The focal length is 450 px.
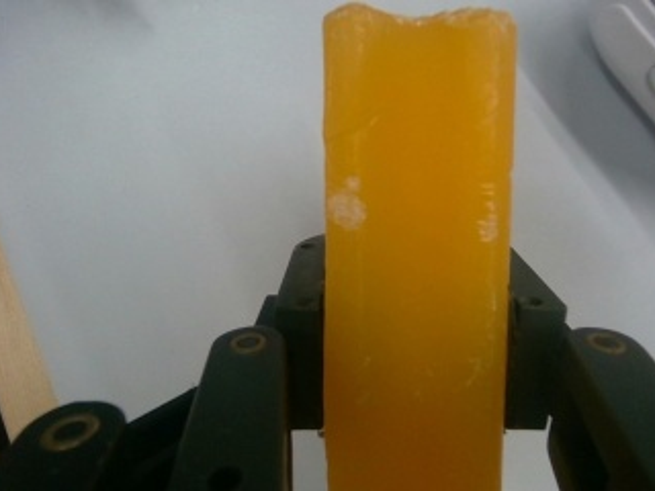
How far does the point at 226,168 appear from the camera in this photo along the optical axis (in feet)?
0.657

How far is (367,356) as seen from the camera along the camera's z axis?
0.240ft

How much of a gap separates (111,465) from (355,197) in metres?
0.049

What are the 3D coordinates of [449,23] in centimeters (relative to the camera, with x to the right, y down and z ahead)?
(1.9, -3.4, 6.7)

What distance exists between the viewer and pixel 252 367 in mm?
67

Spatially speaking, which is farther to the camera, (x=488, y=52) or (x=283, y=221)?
(x=283, y=221)

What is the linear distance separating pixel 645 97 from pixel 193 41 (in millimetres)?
199

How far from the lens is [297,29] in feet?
0.700

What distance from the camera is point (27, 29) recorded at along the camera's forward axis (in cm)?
21.7

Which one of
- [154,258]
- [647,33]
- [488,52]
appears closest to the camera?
[488,52]

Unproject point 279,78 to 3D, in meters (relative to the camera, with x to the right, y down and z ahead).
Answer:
(-0.022, -0.077, 0.208)

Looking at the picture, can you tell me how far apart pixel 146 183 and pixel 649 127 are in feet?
0.762

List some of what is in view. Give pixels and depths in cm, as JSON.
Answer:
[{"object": "orange soap bar", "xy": [420, 256], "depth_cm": 7.1}, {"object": "grey table", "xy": [164, 183], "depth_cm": 20.0}]

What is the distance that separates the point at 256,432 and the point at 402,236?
36mm

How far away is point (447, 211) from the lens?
0.070 meters

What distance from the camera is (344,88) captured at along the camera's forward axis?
0.233 feet

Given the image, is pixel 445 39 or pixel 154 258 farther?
pixel 154 258

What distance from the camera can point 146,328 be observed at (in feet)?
0.615
